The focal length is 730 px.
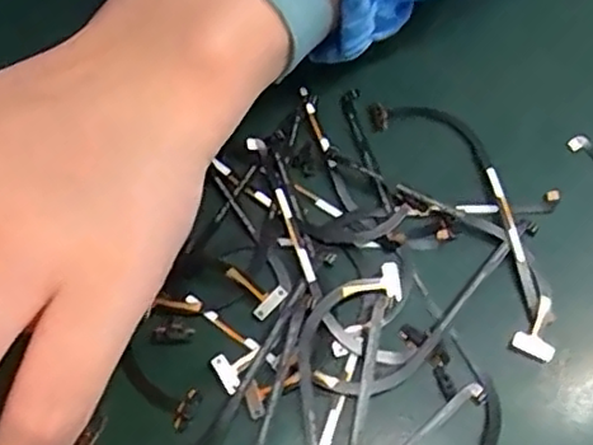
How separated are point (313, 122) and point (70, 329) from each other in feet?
0.380

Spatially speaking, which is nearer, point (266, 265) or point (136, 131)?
point (136, 131)

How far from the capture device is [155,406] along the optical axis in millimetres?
198

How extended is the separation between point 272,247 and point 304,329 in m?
0.029

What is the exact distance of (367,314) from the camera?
205 millimetres

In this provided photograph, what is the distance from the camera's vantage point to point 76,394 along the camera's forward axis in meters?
0.141

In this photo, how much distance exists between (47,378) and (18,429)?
0.034 feet

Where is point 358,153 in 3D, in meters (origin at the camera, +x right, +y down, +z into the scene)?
(0.020, -0.022, 0.227)

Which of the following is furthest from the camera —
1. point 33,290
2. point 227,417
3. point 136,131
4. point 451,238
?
point 451,238

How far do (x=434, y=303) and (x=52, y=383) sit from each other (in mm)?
110

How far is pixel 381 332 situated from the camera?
0.666ft

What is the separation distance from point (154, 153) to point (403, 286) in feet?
0.273

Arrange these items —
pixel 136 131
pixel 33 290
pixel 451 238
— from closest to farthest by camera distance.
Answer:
pixel 33 290 → pixel 136 131 → pixel 451 238

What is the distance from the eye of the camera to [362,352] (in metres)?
0.200

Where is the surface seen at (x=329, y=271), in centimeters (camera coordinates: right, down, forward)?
(1.0, 1.4, 21.0)

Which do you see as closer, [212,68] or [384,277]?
[212,68]

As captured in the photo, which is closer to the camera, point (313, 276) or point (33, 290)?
point (33, 290)

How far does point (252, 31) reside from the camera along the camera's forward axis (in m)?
0.188

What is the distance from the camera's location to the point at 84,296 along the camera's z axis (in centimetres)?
14.2

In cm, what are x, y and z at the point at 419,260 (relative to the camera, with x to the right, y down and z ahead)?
(3.6, 1.1, 21.3)

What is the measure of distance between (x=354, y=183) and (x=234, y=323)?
5.7 centimetres

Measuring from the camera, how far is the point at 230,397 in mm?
197

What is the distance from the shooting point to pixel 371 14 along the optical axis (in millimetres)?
218
